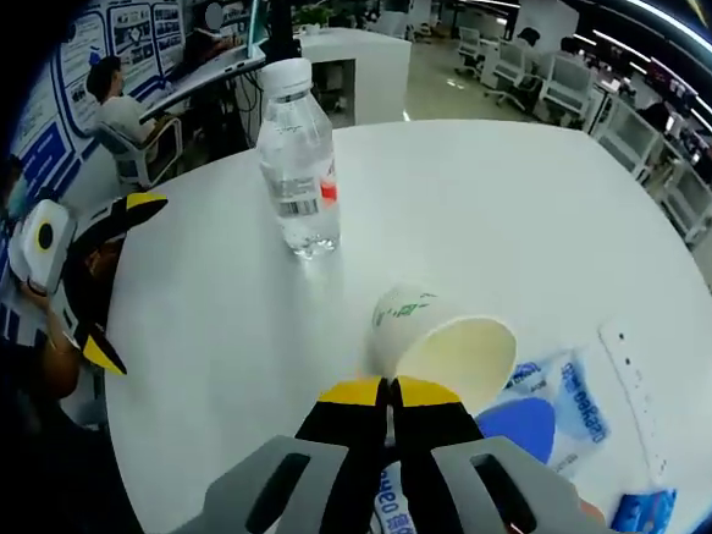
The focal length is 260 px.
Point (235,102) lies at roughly 1255 mm from the camera.
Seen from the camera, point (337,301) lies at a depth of 230 mm.
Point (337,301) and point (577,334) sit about 251 mm from each other.
